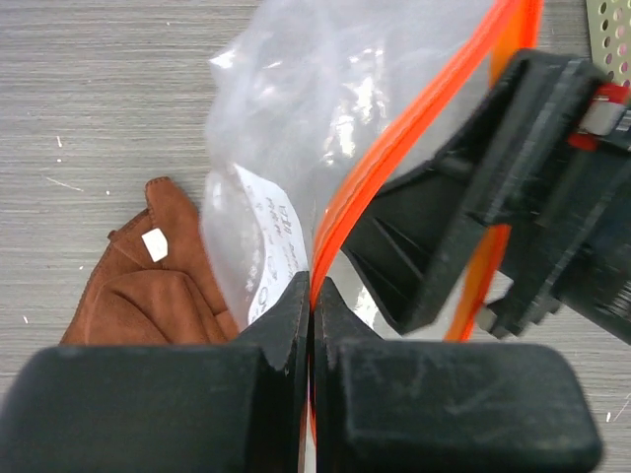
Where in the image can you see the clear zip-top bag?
(315,128)

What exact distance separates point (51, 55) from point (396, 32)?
0.32 metres

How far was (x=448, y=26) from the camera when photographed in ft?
1.09

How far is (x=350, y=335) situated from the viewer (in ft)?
0.29

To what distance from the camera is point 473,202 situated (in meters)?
0.12

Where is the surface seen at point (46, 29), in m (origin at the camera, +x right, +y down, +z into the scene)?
(-0.254, -0.197, 0.360)

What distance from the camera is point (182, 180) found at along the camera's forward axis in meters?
0.35

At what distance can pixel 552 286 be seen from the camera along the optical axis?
138 mm

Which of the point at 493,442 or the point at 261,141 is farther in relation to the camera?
the point at 261,141

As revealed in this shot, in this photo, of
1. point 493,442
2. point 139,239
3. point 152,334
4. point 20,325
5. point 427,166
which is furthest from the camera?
point 20,325

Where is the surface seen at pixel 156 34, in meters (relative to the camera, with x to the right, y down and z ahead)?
(-0.149, -0.190, 0.358)

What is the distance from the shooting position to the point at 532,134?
106 millimetres

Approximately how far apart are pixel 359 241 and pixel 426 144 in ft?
0.65

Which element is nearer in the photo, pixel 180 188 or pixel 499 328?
pixel 499 328

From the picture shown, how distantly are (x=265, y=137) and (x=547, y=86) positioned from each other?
276mm

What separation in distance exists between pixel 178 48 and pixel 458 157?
1.064 ft

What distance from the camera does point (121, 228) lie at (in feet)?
1.16

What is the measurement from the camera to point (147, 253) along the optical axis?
0.33 m
